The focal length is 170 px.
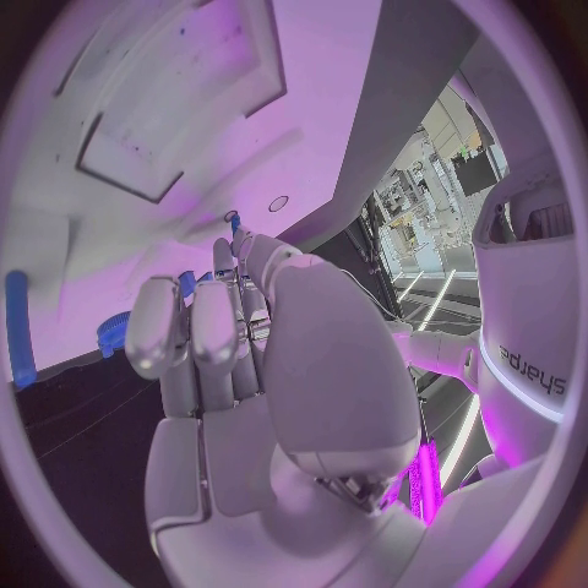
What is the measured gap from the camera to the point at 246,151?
0.081m

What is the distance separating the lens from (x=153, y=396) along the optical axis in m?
0.566

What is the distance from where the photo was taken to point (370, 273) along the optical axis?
66.6 centimetres

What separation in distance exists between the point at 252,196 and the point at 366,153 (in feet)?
0.507

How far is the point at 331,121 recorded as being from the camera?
0.311ft

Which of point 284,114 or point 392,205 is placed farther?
point 392,205

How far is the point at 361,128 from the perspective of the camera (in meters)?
0.114

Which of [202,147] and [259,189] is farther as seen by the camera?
[259,189]

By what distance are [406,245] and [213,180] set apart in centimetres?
370.5

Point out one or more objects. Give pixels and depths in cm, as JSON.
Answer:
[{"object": "small blue peg", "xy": [234, 221], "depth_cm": 12.6}]

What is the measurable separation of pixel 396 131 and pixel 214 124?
8.59 inches

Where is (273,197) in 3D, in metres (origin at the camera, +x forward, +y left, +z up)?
(0.145, 0.013, 0.072)

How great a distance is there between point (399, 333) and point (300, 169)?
448 millimetres

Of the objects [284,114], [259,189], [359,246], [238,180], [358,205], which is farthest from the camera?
[359,246]

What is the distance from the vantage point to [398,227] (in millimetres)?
2741

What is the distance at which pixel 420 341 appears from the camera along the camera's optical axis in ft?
1.213

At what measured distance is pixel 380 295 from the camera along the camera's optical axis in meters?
0.655

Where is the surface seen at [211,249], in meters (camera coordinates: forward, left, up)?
(0.154, 0.078, 0.036)
